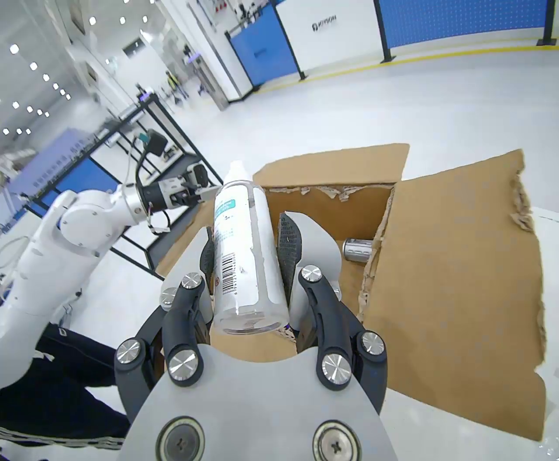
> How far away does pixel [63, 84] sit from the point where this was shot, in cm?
426.2cm
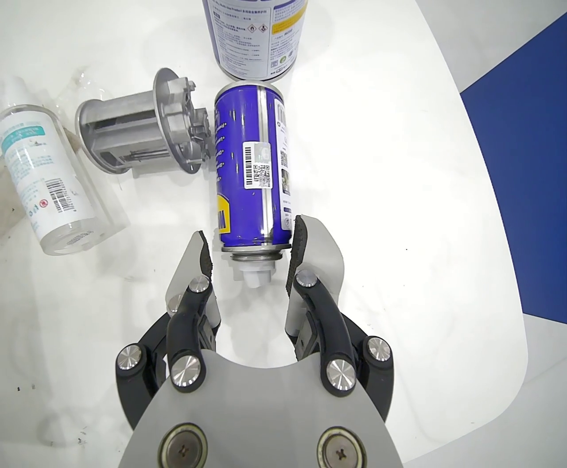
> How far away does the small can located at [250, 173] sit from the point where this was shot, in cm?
11.4cm
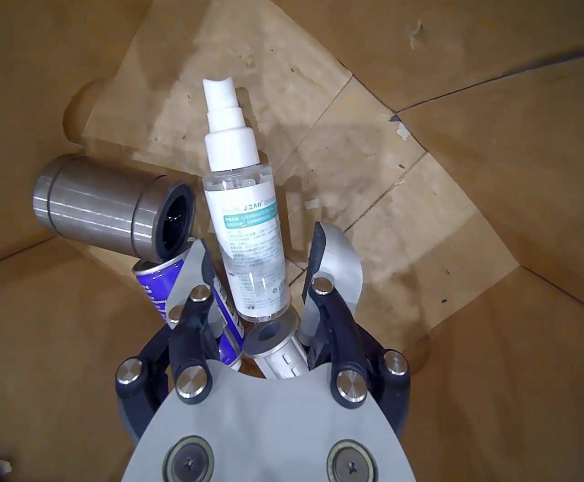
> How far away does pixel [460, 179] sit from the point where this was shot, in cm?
12.0cm
